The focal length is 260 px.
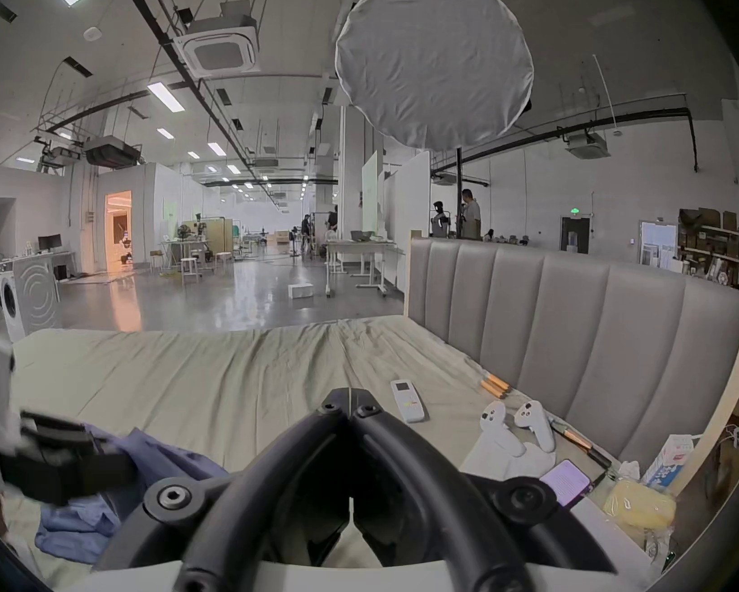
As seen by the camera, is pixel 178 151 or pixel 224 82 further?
pixel 178 151

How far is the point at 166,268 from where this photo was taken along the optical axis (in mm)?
4827

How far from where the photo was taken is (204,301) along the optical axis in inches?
117.71

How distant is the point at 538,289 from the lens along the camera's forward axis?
50.0cm

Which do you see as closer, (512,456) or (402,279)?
(512,456)

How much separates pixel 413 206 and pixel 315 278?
2.336 metres

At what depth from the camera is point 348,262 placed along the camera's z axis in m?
5.597

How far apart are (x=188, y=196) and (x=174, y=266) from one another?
2.384 meters

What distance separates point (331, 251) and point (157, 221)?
17.984ft

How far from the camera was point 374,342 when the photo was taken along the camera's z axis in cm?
86.1

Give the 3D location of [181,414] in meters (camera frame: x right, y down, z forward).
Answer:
(-0.399, 0.264, 0.417)

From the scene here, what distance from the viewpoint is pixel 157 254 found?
4532 mm

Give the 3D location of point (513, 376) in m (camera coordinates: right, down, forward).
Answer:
(0.366, 0.206, 0.566)

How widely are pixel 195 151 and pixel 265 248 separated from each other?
13.041 feet

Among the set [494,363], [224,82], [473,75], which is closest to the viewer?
[494,363]

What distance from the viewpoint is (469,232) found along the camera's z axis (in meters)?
3.981

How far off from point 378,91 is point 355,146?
5.297m

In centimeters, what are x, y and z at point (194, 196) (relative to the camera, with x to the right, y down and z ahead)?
(-504.6, -282.7, 585.6)

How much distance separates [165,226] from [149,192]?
108.3 centimetres

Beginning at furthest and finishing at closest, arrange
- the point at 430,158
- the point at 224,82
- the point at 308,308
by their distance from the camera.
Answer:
the point at 224,82, the point at 308,308, the point at 430,158

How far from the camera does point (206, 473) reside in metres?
0.289

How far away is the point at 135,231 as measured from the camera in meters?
4.739

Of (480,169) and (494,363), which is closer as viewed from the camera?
(494,363)
